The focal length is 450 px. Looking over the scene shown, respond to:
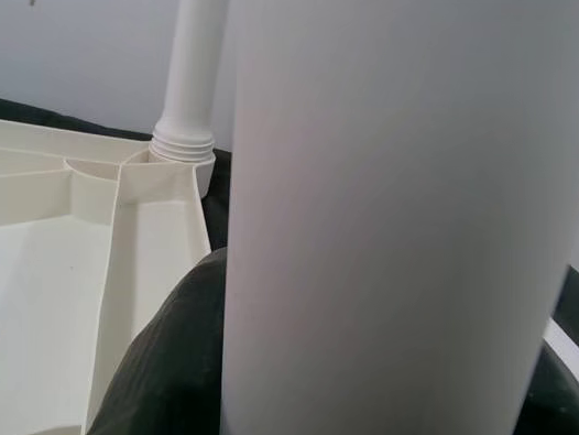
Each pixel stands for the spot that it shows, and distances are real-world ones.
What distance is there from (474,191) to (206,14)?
13.92 inches

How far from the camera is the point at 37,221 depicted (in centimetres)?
33.8

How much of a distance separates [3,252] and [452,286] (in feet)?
1.105

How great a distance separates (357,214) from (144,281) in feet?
0.916

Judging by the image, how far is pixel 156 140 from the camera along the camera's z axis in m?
0.366

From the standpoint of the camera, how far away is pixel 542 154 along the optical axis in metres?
0.048

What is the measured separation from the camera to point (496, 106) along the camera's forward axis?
45 millimetres

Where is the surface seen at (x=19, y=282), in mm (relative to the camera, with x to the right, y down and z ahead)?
(-177, 42, 287)

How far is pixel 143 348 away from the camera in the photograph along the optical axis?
0.060 meters

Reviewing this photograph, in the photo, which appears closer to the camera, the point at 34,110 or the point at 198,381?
the point at 198,381

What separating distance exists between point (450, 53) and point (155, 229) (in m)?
0.333

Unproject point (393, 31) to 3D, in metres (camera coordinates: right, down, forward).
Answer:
(0.010, -0.019, 0.044)

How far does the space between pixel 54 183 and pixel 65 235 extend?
40 millimetres

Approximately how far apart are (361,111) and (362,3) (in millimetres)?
11

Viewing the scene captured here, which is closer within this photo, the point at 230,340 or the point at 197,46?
the point at 230,340

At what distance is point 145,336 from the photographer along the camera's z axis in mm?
63

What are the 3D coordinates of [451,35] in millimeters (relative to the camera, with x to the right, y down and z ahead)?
(16, -18, 43)

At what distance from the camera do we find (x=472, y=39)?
4.3 cm

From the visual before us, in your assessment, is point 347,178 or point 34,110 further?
point 34,110

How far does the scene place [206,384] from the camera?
0.182 feet

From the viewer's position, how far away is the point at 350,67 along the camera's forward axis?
47mm
